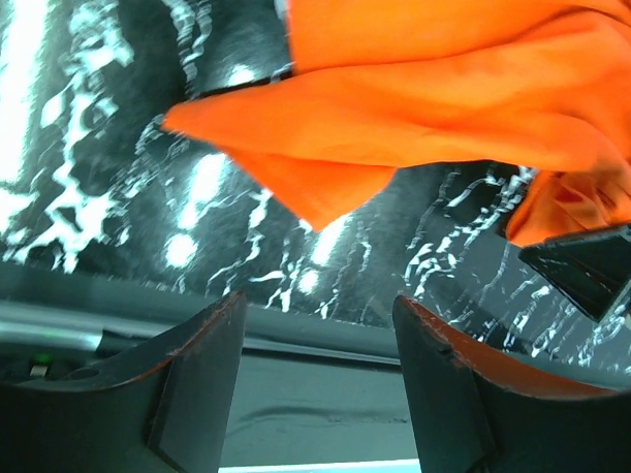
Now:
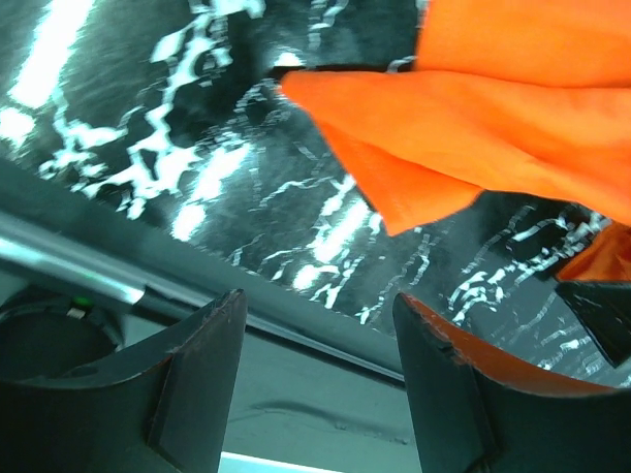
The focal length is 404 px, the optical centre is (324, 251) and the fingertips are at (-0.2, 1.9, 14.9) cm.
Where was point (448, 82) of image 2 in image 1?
[327, 78]
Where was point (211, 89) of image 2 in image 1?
[106, 138]
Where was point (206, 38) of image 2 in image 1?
[86, 94]
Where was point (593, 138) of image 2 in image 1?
[487, 98]
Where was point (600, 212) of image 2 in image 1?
[519, 163]
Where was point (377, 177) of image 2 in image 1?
[287, 181]
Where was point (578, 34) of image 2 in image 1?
[444, 5]
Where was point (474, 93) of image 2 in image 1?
[356, 83]
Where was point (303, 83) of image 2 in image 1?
[188, 114]
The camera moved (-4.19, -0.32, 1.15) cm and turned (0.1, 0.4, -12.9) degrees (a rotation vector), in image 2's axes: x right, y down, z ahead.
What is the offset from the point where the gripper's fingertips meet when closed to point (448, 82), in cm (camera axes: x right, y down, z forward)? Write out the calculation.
In image 1: (327, 78)
Lens distortion: small
With the camera's turn undone = (327, 78) rotated by (-0.1, -0.4, 12.9) degrees = (363, 84)
Disparity in x = 363 - 448 = -85 px
Pixels from centre = 363 - 324 = 39 px
Depth = (focal length * move right - pixels from centre * move ahead) / disparity = (404 * (-4.19) - 39 * 1.15) / (-85) = (-1692.76 - 44.85) / (-85) = -1737.61 / (-85) = 20.4 cm
Right of the camera = (x - centre x) * depth / focal length = (448 - 324) * 20.4 / 404 = 6.3 cm
Down from the camera = (y - centre y) * depth / focal length = (82 - 251) * 20.4 / 404 = -8.5 cm
Offset = (right, down, depth) - fingertips = (6.3, -8.5, 20.4) - (-0.2, 1.9, 14.9) = (6.5, -10.4, 5.5) cm
Between the fingers? no
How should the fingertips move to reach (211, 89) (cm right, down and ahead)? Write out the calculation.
In image 1: (106, 138)
Lens distortion: small
With the camera's turn undone = (106, 138) rotated by (-0.1, -0.4, 12.9) degrees = (133, 92)
Disparity in x = 133 - 211 = -78 px
Pixels from centre = 133 - 324 = -191 px
Depth = (focal length * move right - pixels from centre * move ahead) / disparity = (404 * (-4.19) - (-191) * 1.15) / (-78) = (-1692.76 - (-219.65)) / (-78) = -1473.11 / (-78) = 18.9 cm
Right of the camera = (x - centre x) * depth / focal length = (211 - 324) * 18.9 / 404 = -5.3 cm
Down from the camera = (y - centre y) * depth / focal length = (89 - 251) * 18.9 / 404 = -7.6 cm
Offset = (right, down, depth) - fingertips = (-5.3, -7.6, 18.9) - (-0.2, 1.9, 14.9) = (-5.1, -9.5, 4.0) cm
Between the fingers? no
